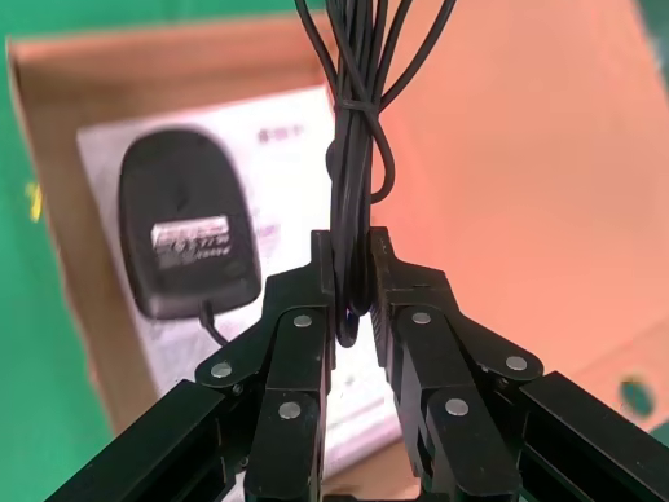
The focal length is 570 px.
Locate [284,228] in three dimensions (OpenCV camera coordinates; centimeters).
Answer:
(-3.0, -1.3, 32.8)

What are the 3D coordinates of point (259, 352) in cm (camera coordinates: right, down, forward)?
(-1.4, 1.9, 10.7)

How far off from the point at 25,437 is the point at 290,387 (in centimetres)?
21.1

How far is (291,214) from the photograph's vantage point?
0.332 m

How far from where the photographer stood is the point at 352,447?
0.323 metres

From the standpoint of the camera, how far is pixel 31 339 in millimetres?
258

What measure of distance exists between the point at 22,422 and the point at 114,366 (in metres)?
0.045

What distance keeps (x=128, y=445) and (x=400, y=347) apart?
0.174ft

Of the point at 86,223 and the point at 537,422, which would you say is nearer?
the point at 537,422

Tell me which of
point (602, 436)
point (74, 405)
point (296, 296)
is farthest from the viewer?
point (74, 405)

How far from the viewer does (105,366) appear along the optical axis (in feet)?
0.866

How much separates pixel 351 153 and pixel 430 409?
0.234 feet

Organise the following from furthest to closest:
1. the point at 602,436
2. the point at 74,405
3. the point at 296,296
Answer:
1. the point at 74,405
2. the point at 296,296
3. the point at 602,436

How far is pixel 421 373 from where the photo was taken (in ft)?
0.323

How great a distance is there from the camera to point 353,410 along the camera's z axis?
329mm

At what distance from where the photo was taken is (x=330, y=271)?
137mm

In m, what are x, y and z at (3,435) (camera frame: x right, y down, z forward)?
(-0.147, 0.082, 0.245)

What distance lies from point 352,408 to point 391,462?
39 mm

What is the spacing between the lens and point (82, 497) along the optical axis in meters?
0.074

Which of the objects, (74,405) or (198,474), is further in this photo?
(74,405)

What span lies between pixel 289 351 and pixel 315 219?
0.237m

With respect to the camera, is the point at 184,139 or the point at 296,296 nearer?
the point at 296,296

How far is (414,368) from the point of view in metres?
0.100
